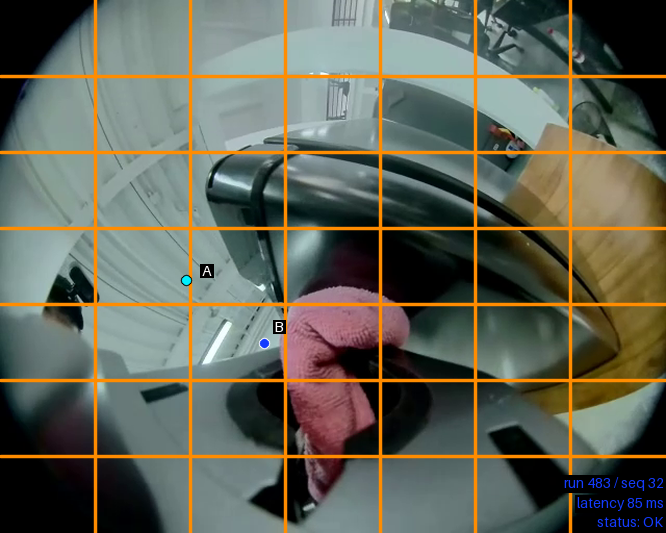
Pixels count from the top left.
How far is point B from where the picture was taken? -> around 3.00 m
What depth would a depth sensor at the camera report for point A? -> around 1.56 m
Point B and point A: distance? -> around 2.09 m
